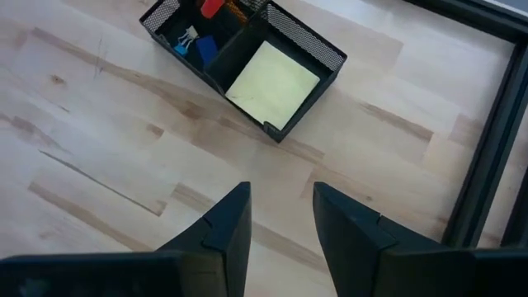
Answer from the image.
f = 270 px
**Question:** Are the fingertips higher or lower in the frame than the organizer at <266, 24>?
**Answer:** Lower.

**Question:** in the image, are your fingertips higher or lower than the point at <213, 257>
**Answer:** Higher.

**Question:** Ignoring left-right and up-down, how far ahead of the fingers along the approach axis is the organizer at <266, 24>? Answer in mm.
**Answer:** About 242 mm.

